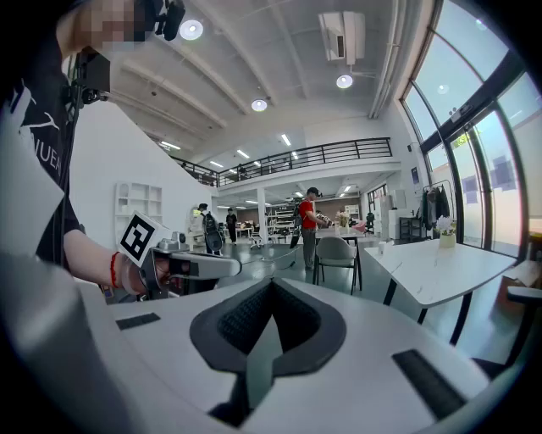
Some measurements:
| nearer the camera, the point at (323, 281) or the point at (278, 140) | The point at (323, 281) |
| the point at (358, 170) depth from viewpoint | 3.8 m |
| the point at (273, 146) z distance from camera | 6.9 m |
| camera-to-point at (276, 129) distance | 5.4 m |
| camera-to-point at (351, 259) distance | 1.4 m |
